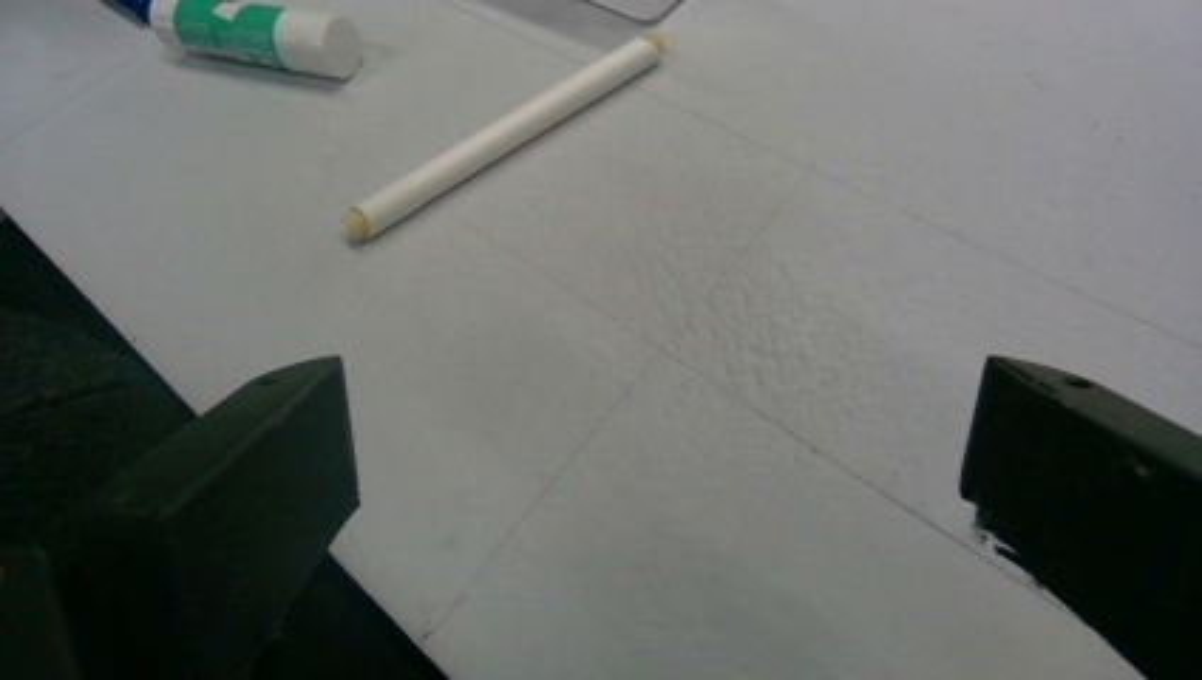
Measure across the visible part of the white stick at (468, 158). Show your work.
True size ≈ 14.7 cm
Edges: (350, 229), (661, 43)
Size in the image = √((661 - 350)² + (229 - 43)²) = 362 px
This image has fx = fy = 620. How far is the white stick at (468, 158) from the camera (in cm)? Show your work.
Distance = focal length · true size / size in the image = 620 · 14.7 / 362 = 25.2 cm
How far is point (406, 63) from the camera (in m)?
0.277
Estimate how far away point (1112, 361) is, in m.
0.182
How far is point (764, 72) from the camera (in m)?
0.252
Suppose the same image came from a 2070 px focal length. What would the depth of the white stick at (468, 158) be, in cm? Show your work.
Distance = focal length · true size / size in the image = 2070 · 14.7 / 362 = 84.1 cm
